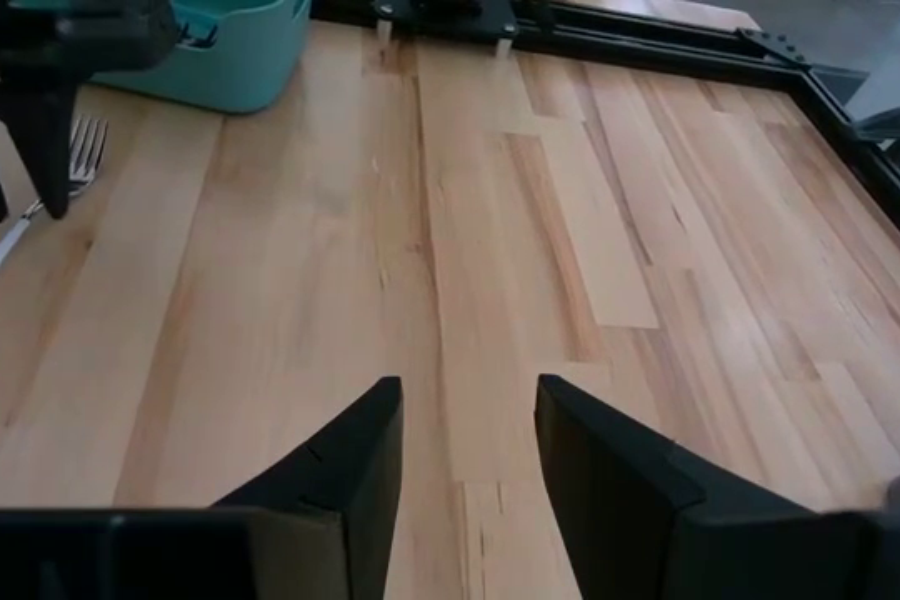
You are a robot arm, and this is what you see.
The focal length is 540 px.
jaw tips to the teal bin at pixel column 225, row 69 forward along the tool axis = 261 millimeters
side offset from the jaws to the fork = 216 millimeters left
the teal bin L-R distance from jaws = 132 millimeters left
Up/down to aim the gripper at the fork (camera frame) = up
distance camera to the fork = 330 millimeters
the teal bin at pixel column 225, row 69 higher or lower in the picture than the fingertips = higher
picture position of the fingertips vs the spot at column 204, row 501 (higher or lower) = higher
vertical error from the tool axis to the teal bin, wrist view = 74 millimeters up
